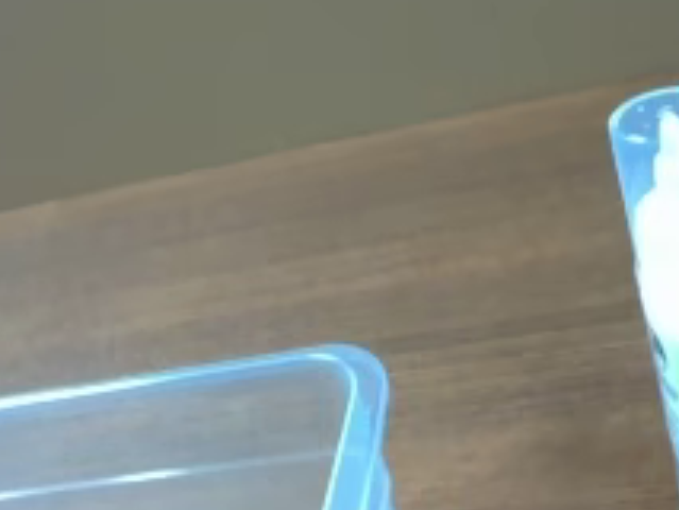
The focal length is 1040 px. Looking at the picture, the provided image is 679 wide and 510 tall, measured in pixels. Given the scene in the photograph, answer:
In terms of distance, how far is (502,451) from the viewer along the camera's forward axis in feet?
1.24

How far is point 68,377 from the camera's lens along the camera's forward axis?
521 millimetres

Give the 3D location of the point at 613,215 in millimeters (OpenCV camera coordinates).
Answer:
(131, -19, 483)

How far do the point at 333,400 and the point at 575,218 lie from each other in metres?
0.24

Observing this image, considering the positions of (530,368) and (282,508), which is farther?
(530,368)

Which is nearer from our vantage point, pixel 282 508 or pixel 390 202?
pixel 282 508

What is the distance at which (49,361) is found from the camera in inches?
21.34

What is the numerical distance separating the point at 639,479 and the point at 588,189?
0.20 meters

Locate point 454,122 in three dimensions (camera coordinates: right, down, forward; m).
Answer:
(0.072, -0.082, 0.628)

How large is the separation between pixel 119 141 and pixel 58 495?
38.6 centimetres

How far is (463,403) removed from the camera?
40.7 cm

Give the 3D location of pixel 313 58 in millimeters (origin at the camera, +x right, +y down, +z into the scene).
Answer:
(-14, -120, 626)

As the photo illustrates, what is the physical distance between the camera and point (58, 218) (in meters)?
0.70

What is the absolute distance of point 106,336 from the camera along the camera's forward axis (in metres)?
0.55

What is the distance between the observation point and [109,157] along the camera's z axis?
2.283 ft

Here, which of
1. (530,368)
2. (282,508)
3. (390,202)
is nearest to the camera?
(282,508)

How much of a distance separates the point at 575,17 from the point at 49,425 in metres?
0.39

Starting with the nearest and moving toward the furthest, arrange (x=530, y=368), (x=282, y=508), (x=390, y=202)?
(x=282, y=508) → (x=530, y=368) → (x=390, y=202)

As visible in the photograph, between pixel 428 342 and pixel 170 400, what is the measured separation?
0.17 metres

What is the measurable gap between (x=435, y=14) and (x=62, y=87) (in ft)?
0.81

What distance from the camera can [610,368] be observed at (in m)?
0.39

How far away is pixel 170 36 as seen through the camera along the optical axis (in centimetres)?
63.7
